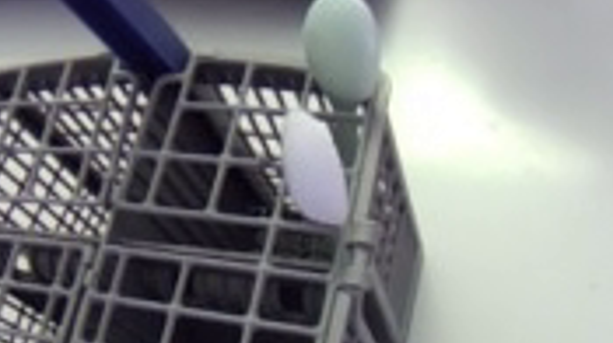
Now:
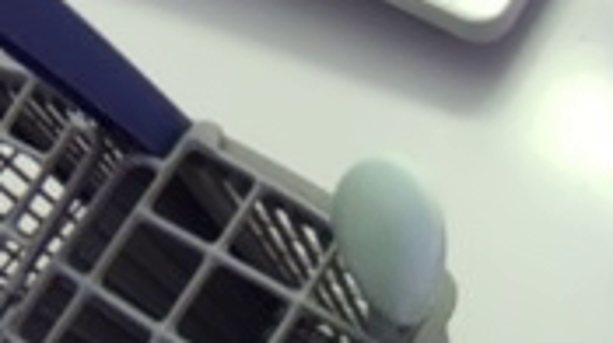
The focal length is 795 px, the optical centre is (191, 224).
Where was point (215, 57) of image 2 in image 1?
hidden
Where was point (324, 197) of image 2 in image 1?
[313, 64]
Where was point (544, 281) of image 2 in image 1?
[459, 141]
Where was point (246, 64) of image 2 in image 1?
hidden
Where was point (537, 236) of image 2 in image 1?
[442, 114]
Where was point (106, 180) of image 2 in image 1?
[168, 100]
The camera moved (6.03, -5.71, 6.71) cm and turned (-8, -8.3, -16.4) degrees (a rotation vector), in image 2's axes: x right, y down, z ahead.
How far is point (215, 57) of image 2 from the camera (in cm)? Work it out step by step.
In image 1: hidden, so can't triangulate
Depth ≈ 32.3 cm
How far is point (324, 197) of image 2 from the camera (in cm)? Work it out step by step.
In image 1: (313, 64)
Lens distortion: small
Without the rotation = (313, 64) rotated by (8, 8.3, 16.4) degrees = (500, -1)
Parallax in y = -1 − 197 = -198 px
Pixels from centre = -1 − 224 = -225 px
Depth = (focal length × move down − pixels from centre × move ahead) / parallax = (795 × (-5.71) − (-225) × 6.71) / (-198) = (-4539.45 − (-1509.75)) / (-198) = -3029.7 / (-198) = 15.3 cm
